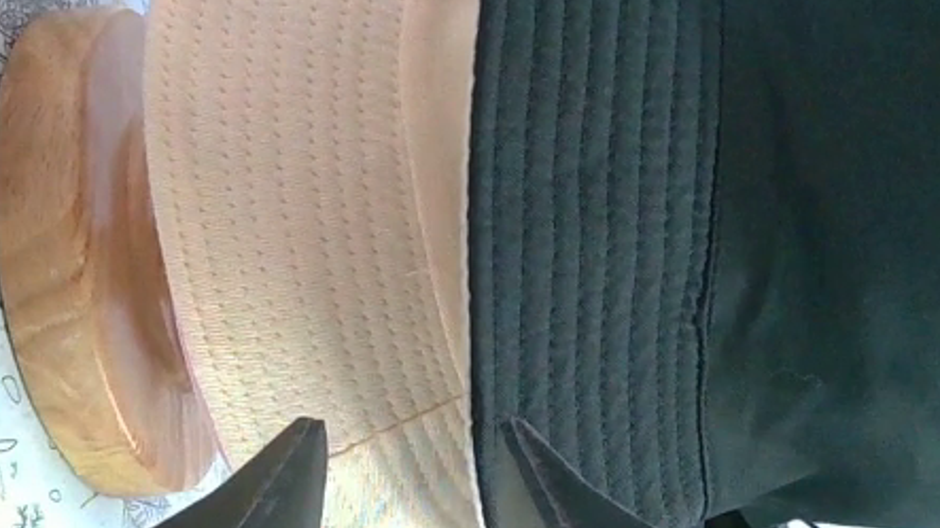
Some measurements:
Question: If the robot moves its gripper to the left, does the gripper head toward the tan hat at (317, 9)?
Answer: Yes

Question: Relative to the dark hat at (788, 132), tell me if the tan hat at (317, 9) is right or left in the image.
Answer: Left

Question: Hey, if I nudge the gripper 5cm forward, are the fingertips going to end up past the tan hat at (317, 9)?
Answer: No

